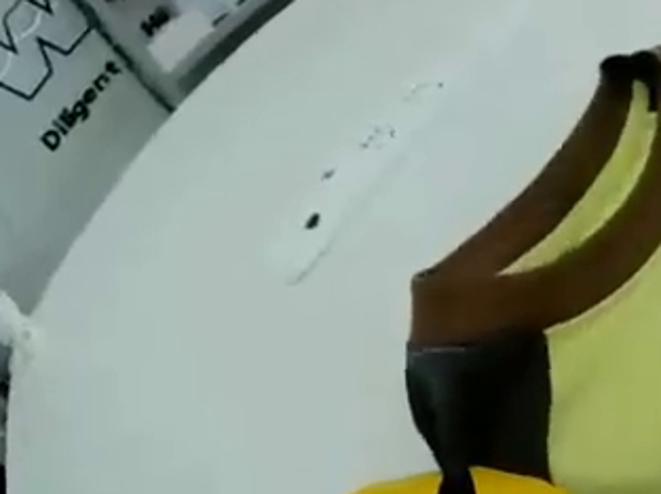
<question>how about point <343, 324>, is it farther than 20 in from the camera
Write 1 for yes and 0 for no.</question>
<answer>0</answer>
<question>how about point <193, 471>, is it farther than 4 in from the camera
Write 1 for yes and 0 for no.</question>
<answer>1</answer>
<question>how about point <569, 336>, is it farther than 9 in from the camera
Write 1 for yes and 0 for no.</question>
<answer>0</answer>
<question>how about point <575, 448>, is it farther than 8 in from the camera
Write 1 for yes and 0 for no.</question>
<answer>0</answer>
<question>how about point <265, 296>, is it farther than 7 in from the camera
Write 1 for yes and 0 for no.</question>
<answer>1</answer>
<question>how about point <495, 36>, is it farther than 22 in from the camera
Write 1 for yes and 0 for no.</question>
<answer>0</answer>
